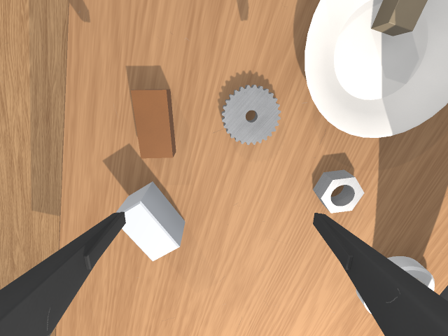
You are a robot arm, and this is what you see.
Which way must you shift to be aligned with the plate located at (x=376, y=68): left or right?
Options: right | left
right
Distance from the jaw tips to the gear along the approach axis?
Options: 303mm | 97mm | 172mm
97mm
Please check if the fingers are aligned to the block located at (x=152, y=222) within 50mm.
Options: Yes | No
No
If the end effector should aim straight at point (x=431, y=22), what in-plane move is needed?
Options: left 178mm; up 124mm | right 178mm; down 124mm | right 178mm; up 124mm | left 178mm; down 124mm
right 178mm; up 124mm
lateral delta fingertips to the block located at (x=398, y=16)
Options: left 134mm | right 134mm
right 134mm
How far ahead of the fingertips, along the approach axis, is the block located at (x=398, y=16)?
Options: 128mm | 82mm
82mm
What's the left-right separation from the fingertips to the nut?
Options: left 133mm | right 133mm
right 133mm
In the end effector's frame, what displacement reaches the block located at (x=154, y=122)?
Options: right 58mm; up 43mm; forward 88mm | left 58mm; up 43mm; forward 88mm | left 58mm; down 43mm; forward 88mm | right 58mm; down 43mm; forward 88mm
left 58mm; up 43mm; forward 88mm
